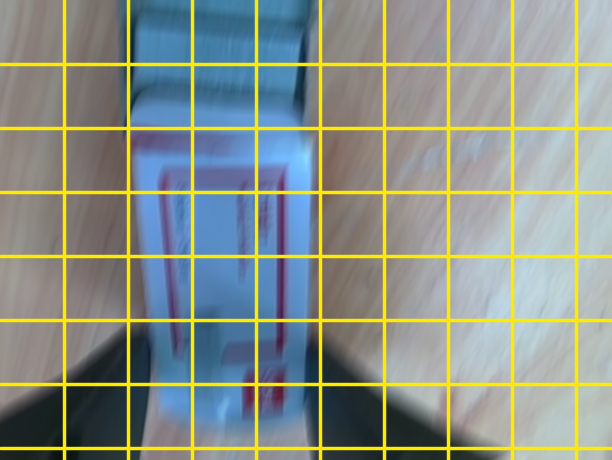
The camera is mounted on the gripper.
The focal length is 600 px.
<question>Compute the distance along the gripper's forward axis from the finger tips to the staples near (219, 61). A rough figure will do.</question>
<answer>Along the gripper's pointing direction, the staples near (219, 61) lies ahead of the fingertips by 3 centimeters.</answer>
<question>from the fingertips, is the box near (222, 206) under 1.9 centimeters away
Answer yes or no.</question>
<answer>no</answer>
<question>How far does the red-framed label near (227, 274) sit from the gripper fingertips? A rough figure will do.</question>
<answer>Straight-line range from the fingertips to the red-framed label near (227, 274): 3 centimeters.</answer>
